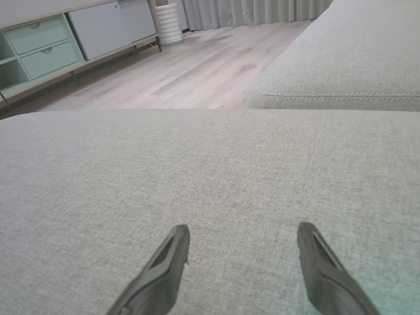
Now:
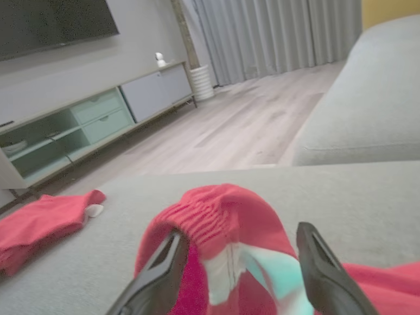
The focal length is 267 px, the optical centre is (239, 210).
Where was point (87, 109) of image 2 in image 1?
[25, 37]
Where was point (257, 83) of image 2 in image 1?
[231, 32]
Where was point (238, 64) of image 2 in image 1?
[212, 8]
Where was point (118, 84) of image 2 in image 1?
[66, 11]
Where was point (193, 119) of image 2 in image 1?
[155, 64]
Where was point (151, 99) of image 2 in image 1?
[107, 34]
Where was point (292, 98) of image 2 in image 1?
[265, 51]
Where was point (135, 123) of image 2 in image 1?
[86, 60]
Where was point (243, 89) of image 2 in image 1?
[215, 36]
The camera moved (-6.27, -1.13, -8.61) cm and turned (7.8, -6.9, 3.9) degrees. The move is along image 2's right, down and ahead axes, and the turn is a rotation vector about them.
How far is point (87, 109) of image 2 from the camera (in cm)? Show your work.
Match in image 1: (25, 37)
Lens distortion: too large to triangulate
Estimated depth ≈ 194.8 cm
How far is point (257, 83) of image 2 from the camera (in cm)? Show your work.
Match in image 1: (231, 32)
Lens distortion: small
Without the rotation = (231, 32) rotated by (-7.8, 6.9, -3.9) degrees = (253, 80)
Disparity in x = 253 - 257 = -4 px, too small to triangulate
Estimated depth ≈ 328.9 cm
